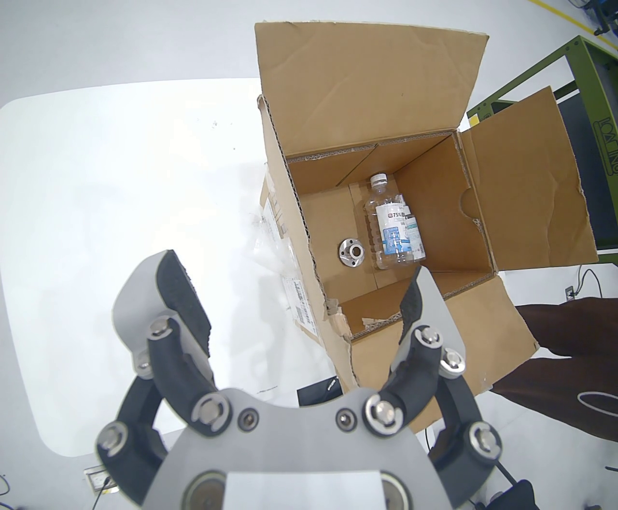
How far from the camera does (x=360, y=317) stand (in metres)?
0.345

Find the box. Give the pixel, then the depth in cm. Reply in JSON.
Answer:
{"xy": [367, 87], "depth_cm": 25.3}

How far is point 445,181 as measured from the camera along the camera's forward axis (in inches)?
15.21

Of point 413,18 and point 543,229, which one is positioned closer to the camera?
point 543,229

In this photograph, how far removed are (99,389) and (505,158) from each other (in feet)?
2.276

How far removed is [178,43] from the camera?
1015 millimetres

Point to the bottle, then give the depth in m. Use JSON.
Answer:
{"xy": [391, 226], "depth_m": 0.414}

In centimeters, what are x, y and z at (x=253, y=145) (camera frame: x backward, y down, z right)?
(-42.7, -21.0, -8.8)

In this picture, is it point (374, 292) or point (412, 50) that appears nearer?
point (412, 50)

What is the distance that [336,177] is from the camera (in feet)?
1.290

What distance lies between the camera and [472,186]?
13.71 inches

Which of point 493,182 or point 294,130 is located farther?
point 493,182

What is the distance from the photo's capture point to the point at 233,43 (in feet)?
3.562

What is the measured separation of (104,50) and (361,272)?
1462 mm

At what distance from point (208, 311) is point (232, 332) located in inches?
2.17

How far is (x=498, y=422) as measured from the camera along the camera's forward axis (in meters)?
1.317

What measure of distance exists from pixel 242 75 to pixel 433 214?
1185 millimetres

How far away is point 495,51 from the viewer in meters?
1.558

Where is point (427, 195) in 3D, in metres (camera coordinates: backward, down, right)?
(-0.430, -0.118, 0.241)
